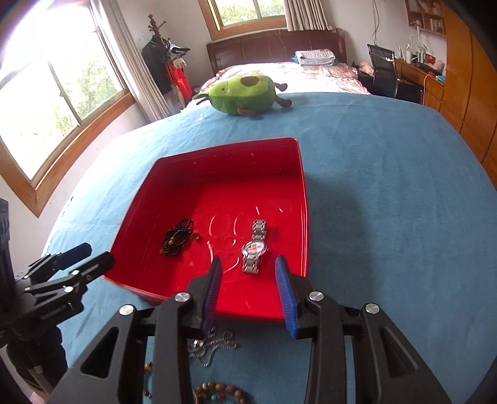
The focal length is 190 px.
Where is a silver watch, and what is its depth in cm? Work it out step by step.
Position in the image: (256, 247)
Edges: (246, 243), (266, 251)
Size in the image = √((266 - 246)² + (251 - 243)²) = 22 px
Physical size ≈ 2.7 cm
Distance from the camera = focal length × physical size / size in the image = 190 × 2.7 / 22 = 23.3 cm
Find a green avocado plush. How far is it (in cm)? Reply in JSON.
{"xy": [245, 96], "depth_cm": 41.8}
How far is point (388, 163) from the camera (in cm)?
27.0
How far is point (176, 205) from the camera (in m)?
0.328
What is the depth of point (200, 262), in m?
0.251
